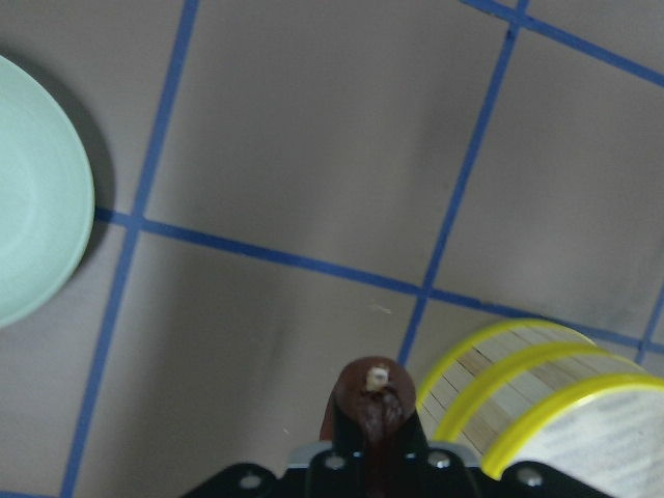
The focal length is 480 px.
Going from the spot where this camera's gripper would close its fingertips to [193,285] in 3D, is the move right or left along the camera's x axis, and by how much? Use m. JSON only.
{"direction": "left", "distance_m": 0.124}

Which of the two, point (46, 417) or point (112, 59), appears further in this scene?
point (46, 417)

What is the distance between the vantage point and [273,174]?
0.37m

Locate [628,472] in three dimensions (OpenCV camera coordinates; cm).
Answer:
(23.7, 18.3, 38.8)

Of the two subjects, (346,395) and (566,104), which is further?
(566,104)

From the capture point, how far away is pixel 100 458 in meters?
0.39

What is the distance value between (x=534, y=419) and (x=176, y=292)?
0.28 m

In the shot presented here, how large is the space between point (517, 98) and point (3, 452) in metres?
0.50

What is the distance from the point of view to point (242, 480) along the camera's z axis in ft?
0.34

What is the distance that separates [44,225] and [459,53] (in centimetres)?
34.0

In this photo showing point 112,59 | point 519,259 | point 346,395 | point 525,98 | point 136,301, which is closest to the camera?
point 346,395

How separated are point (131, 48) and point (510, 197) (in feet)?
1.05

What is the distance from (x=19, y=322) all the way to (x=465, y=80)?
39.2cm

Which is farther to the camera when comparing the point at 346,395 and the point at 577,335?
the point at 577,335

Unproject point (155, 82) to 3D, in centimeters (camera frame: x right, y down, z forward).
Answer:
(-13.0, -11.9, 34.4)

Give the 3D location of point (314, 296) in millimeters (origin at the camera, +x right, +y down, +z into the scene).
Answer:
(-18, 40, 397)

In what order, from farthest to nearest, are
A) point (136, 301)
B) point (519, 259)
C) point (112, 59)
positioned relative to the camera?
point (519, 259) > point (136, 301) > point (112, 59)

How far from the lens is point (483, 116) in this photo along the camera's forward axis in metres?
0.40

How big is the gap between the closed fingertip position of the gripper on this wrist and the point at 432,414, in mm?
260

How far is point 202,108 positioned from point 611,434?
0.40 meters

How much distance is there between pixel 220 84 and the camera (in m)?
0.35

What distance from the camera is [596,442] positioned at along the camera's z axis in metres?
0.38

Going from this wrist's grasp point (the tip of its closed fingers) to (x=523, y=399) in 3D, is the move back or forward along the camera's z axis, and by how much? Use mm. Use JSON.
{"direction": "forward", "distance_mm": 176}

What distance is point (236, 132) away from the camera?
0.36m

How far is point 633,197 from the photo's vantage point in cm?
44.2

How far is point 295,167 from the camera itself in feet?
1.23

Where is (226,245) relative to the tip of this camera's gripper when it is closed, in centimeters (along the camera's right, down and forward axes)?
(-9.8, -6.1, 21.4)
